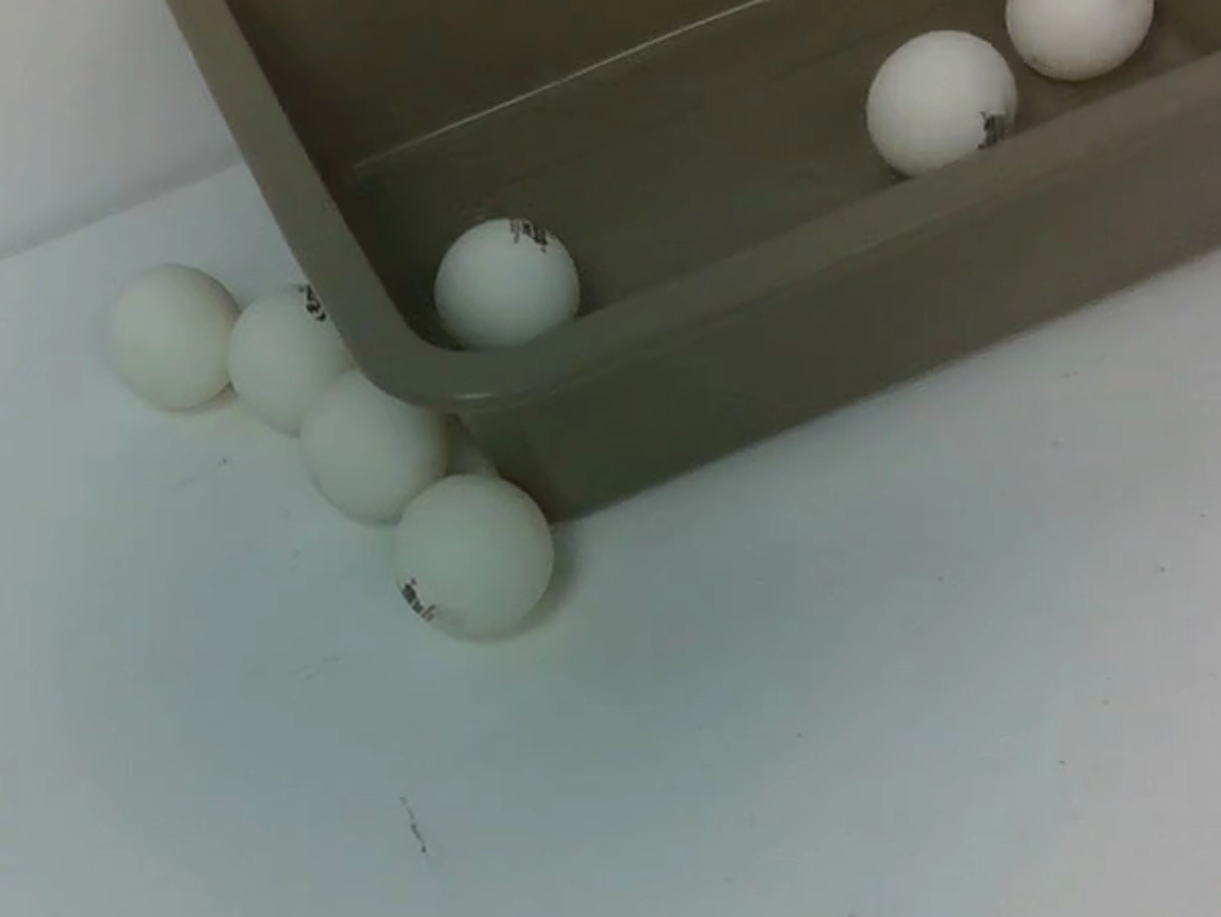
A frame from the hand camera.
1. Seen from the wrist camera, is moving the table tennis ball at column 944, row 94 toward the plain ball at column 475, row 534 a move to the right or to the left?
Left
2. Can you tell me if the plain ball at column 475, row 534 is too wide for a gripper that opens to 2.5 inches?
No
3. If the robot picked up the table tennis ball at column 944, row 94, which way would it have to carry it in the image to reach the plain ball at column 475, row 534, down or up?
Down
